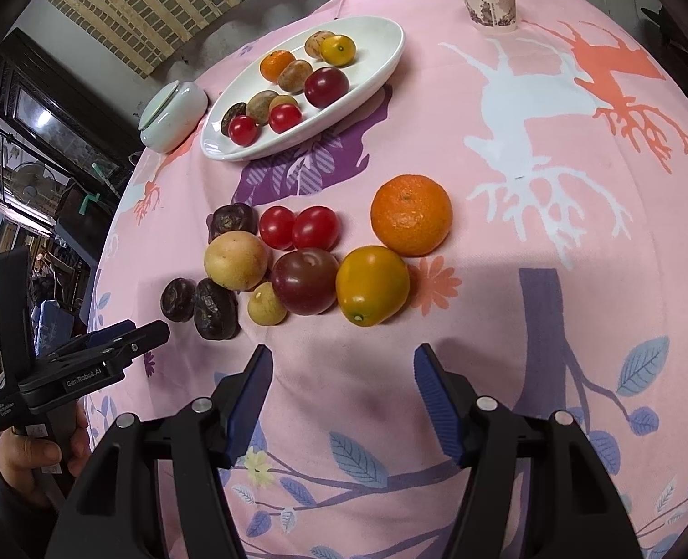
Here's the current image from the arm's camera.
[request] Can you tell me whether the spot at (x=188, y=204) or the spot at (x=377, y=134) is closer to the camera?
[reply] The spot at (x=377, y=134) is closer.
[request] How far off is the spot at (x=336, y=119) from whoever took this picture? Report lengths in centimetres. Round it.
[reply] Roughly 20 centimetres from the viewpoint.
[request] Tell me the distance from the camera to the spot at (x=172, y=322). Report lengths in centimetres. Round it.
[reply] Its depth is about 24 centimetres.
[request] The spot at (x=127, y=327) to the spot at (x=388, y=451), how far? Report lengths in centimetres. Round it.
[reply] Looks like 25 centimetres.
